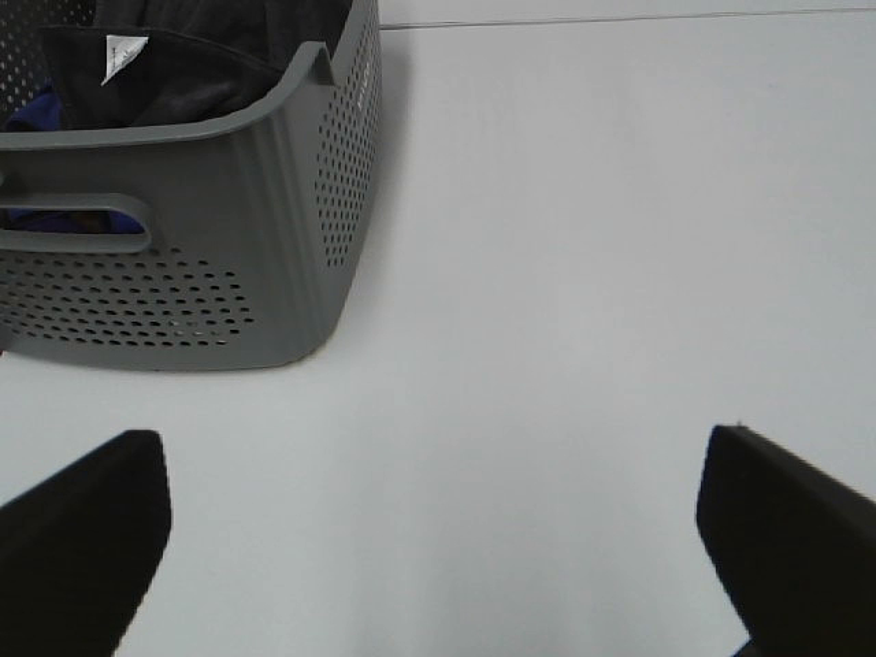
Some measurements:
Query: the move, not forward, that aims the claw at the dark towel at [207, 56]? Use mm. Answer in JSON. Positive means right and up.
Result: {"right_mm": -141, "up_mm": 63}
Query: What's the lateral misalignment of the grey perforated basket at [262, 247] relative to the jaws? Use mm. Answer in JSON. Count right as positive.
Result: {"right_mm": -83}
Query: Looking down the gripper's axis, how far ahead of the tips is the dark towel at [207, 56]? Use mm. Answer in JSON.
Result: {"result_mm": 364}
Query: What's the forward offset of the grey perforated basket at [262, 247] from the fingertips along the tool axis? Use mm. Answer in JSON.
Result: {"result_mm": 223}
